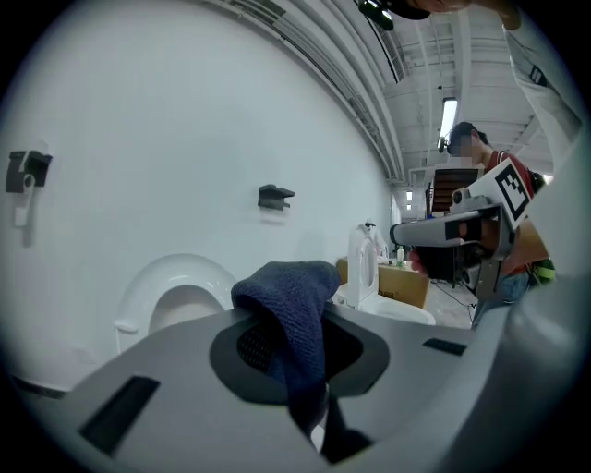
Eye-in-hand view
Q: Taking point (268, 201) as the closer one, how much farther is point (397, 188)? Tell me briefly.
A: 3628 mm farther.
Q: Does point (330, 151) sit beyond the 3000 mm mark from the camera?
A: no
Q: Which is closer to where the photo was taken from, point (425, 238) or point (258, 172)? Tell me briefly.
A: Point (425, 238), I think.
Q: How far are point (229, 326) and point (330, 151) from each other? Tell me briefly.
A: It's about 1442 mm.
